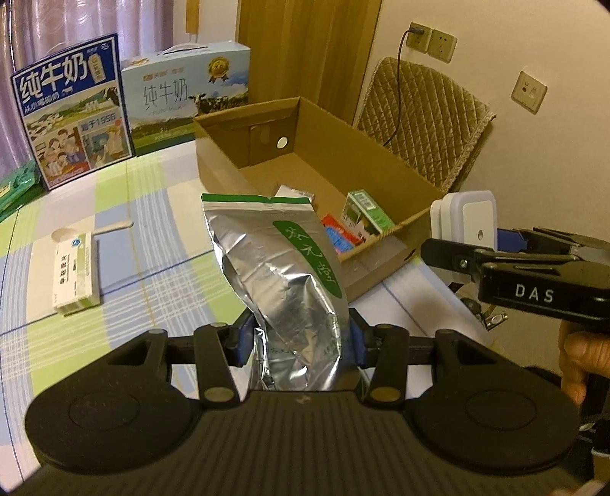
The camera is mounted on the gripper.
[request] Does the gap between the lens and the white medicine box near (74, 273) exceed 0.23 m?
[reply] Yes
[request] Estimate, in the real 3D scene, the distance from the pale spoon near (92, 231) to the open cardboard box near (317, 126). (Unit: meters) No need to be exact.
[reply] approx 0.43 m
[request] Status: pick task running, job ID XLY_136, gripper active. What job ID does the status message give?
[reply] XLY_136
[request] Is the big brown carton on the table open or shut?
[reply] The big brown carton is open at the top.
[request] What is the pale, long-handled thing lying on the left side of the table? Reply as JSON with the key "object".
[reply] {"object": "spoon"}
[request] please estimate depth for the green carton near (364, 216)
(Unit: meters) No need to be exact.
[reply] About 0.40 m.
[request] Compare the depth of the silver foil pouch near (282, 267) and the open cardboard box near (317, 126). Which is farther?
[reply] The open cardboard box is farther.
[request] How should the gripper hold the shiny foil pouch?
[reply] Gently but firmly, without puncturing it
